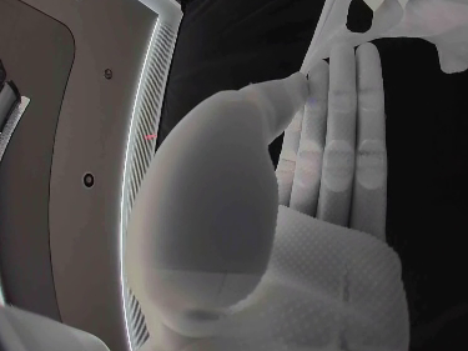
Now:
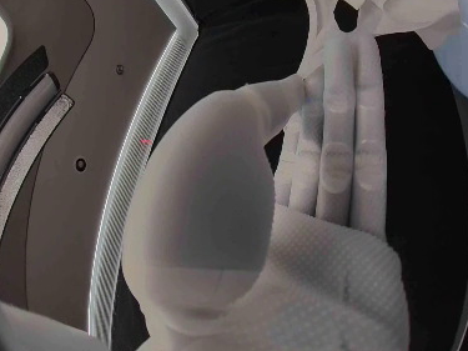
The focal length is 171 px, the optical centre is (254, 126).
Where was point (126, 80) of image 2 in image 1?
[116, 82]
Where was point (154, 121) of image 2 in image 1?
[154, 113]
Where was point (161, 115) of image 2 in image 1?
[160, 104]
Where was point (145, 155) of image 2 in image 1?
[151, 150]
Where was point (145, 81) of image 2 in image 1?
[137, 77]
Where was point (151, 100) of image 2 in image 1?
[147, 93]
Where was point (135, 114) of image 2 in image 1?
[133, 112]
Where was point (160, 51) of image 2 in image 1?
[146, 42]
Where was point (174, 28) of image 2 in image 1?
[155, 15]
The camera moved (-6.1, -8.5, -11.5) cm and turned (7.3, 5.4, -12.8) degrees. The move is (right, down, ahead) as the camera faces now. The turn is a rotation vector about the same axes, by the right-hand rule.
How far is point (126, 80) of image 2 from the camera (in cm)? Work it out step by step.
Match in image 1: (116, 82)
Lens distortion: too large to triangulate
Estimated depth: about 104.7 cm
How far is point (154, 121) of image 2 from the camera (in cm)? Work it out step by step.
Match in image 1: (154, 113)
Lens distortion: too large to triangulate
Estimated depth: about 129.0 cm
